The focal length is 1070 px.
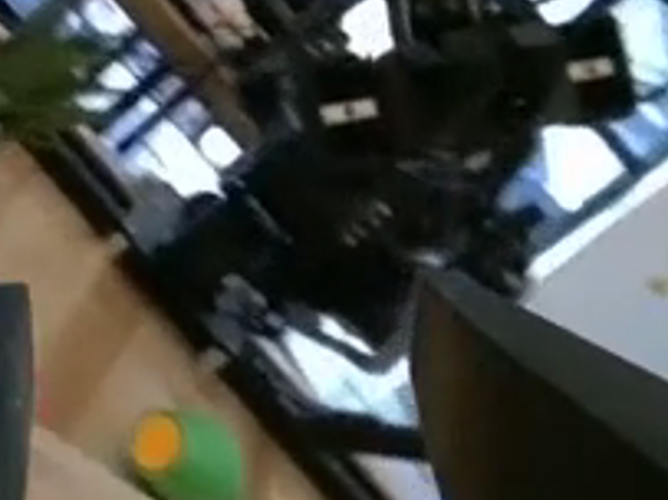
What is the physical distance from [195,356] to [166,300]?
0.047 meters

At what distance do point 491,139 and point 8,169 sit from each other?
0.308 meters

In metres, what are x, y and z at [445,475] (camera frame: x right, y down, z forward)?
(0.009, 0.020, 0.103)

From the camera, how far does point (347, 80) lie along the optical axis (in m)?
0.601

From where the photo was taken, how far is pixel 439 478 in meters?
0.105

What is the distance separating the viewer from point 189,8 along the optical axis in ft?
6.657

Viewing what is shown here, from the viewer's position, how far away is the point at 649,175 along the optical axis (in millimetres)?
4722

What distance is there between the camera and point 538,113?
0.603m

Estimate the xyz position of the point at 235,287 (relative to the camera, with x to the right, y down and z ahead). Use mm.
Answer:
(-75, 27, 796)

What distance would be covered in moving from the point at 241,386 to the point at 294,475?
7.0 cm

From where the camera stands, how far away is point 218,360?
2.510 ft

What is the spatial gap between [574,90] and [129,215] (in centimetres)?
33.3

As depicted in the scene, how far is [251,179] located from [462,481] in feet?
2.186

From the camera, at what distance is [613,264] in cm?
475.2

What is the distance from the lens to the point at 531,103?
0.601 m

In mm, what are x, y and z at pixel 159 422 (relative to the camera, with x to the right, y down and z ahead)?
(-88, 86, 538)

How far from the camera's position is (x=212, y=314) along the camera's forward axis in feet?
2.560
